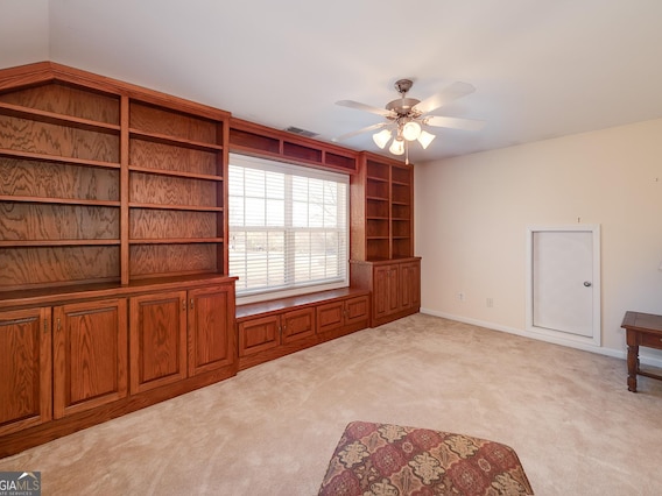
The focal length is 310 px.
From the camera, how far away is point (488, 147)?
14.1 ft

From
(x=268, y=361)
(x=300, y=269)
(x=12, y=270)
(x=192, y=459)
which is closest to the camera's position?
(x=192, y=459)

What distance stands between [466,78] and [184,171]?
268 cm

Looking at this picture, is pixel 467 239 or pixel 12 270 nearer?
pixel 12 270

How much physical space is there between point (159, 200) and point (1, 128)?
1106mm

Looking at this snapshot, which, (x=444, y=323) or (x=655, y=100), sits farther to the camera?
(x=444, y=323)

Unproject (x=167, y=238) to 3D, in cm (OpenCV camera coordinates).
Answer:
(-155, -9, 298)

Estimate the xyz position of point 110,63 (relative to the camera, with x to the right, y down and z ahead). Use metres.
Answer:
(-1.59, -1.33, 2.28)

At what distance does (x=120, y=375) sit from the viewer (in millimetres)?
2421

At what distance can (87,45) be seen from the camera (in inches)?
81.4

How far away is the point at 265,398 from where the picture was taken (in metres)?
2.65

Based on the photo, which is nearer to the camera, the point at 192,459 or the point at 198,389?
the point at 192,459

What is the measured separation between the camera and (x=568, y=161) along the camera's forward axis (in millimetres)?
3743

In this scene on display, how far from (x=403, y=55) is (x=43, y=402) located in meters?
3.36

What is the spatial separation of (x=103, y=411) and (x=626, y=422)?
3.90 meters

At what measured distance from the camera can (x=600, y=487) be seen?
1668 mm

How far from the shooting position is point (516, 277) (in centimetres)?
426

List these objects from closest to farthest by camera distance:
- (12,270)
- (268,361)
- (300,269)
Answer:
(12,270) → (268,361) → (300,269)

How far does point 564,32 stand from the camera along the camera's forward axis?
1.81 meters

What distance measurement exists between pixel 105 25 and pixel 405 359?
369 cm

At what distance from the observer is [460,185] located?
4817mm

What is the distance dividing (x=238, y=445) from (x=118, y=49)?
9.03 feet

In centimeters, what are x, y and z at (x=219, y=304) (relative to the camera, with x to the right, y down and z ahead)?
(-105, 53, 295)
